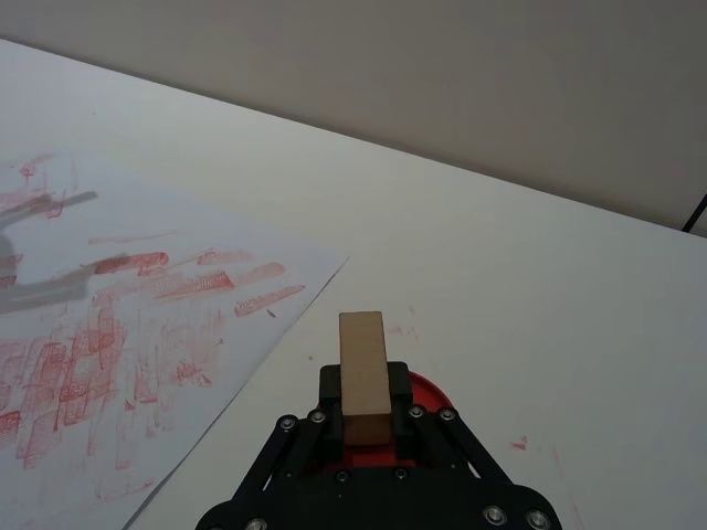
Relative to the camera, the stamp at pixel (365, 362) sits at a depth of 0.160 m.
Looking through the camera, the table at pixel (574, 287) is about 0.271 m away.
The range from the camera to point (267, 443) is 0.135 m.
From where the picture was taken, point (130, 231) is about 0.290 m away.
From the table at pixel (574, 287) to the stamp at pixel (365, 362) it is 0.176 m.
Point (477, 138) sits 0.347 m from the camera.
